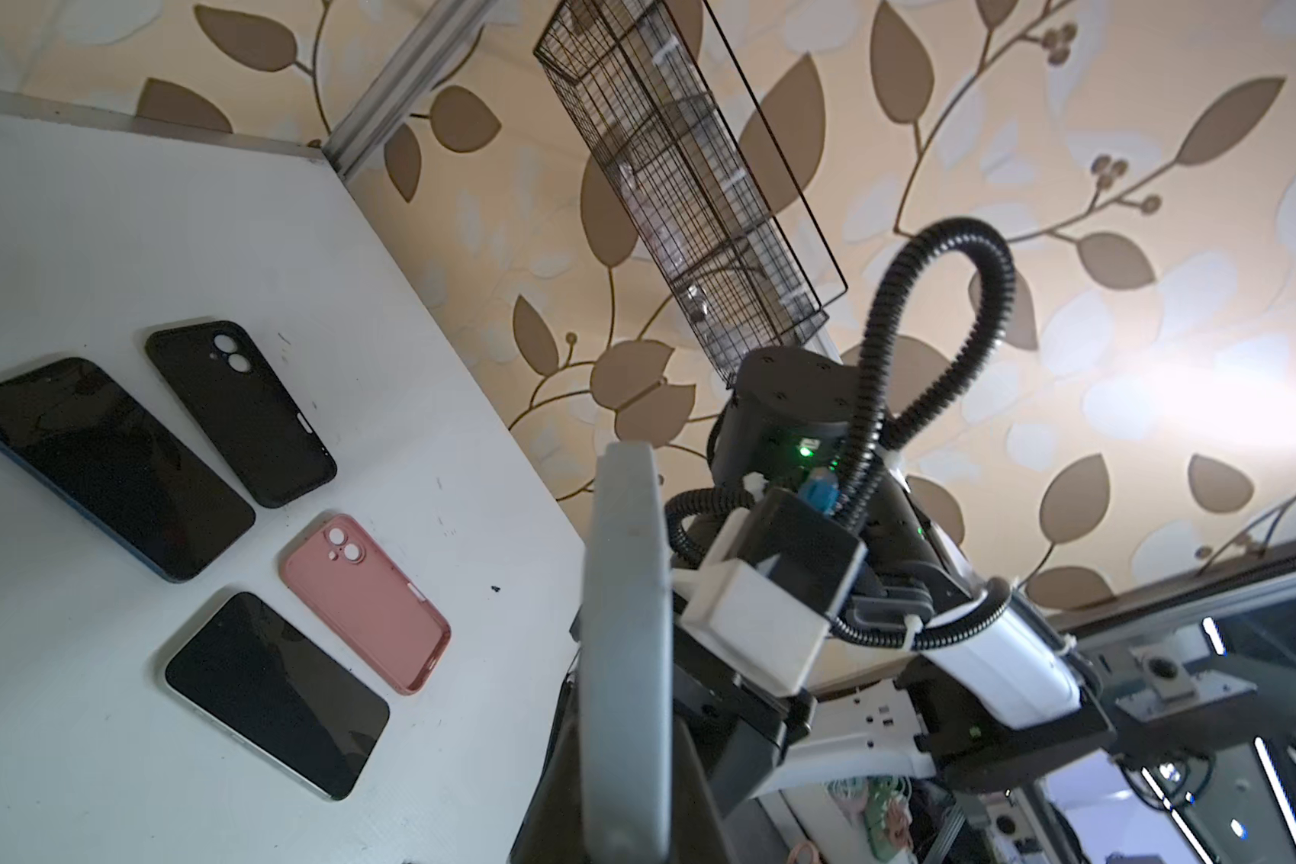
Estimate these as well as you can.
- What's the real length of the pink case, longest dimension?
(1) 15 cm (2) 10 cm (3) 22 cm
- 1
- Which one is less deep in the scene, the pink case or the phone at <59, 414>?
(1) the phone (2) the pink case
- 1
